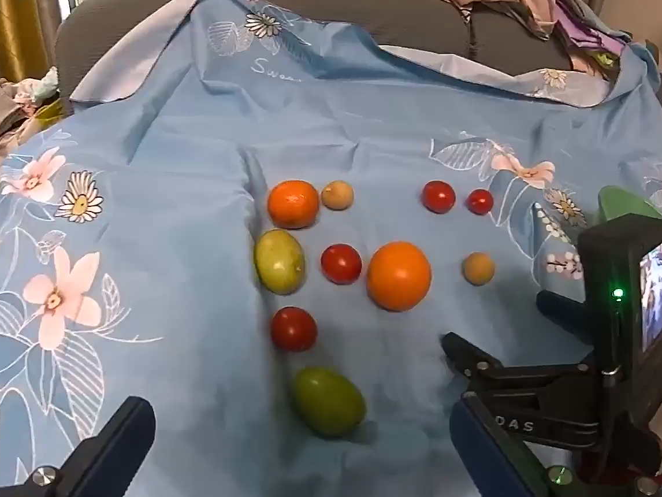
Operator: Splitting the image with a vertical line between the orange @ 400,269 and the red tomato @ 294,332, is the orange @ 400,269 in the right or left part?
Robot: right
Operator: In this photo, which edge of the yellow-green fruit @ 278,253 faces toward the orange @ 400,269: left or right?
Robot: right
